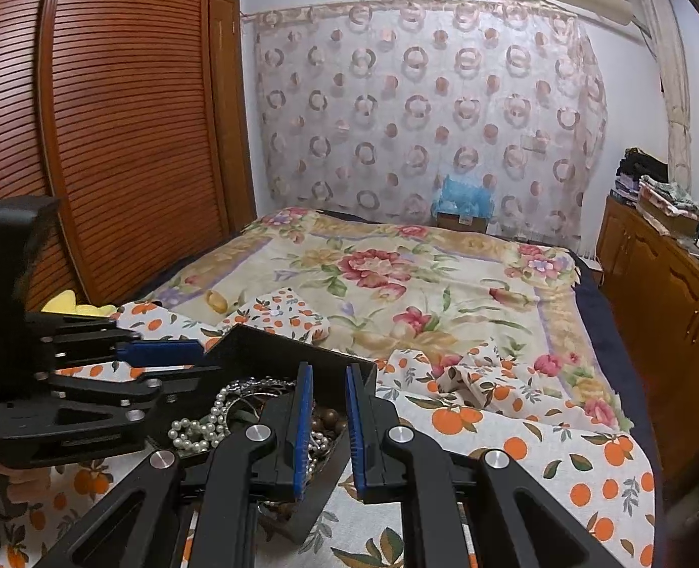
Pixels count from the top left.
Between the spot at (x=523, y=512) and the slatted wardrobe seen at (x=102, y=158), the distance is 109 cm.
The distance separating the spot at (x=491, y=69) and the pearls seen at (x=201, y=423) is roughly 204 cm.
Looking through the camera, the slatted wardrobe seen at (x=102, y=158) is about 66 cm away.
